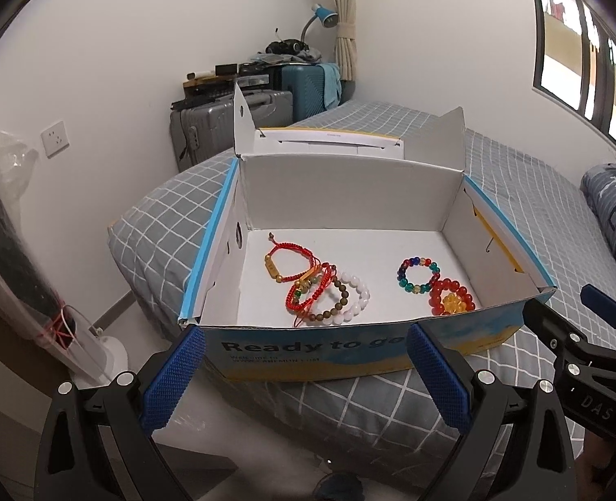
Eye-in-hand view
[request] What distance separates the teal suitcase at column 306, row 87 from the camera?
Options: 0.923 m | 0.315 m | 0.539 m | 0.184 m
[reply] 0.923 m
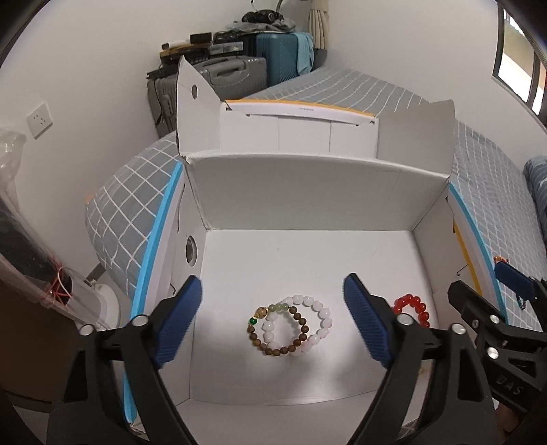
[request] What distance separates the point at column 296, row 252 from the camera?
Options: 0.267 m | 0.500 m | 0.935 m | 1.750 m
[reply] 0.267 m
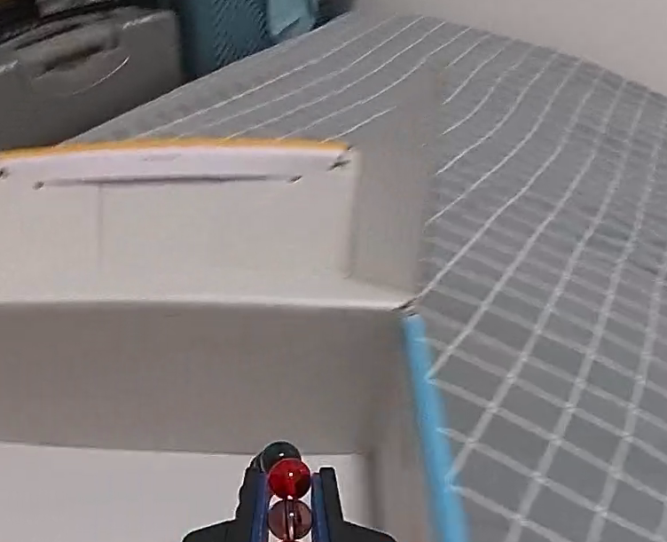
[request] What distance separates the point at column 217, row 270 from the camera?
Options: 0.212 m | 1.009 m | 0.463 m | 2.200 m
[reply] 0.463 m
